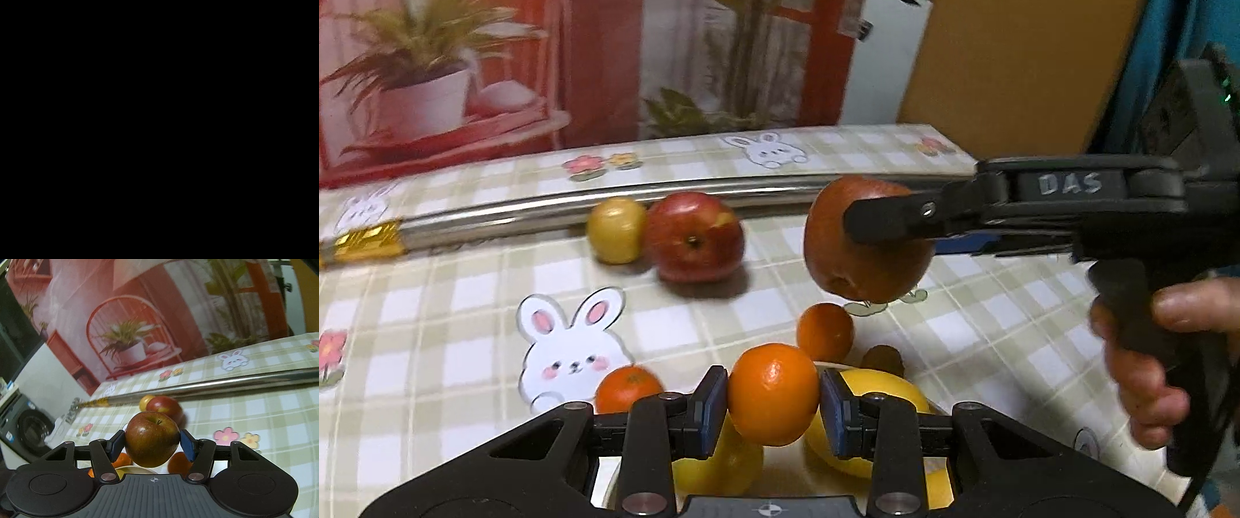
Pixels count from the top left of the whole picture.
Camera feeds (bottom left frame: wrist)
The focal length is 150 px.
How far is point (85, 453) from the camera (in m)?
0.085
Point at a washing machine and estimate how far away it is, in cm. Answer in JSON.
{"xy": [30, 432], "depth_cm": 118.3}
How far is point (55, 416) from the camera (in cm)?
145.4
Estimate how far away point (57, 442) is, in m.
1.070
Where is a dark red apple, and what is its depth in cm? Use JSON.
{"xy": [153, 439], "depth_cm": 11.7}
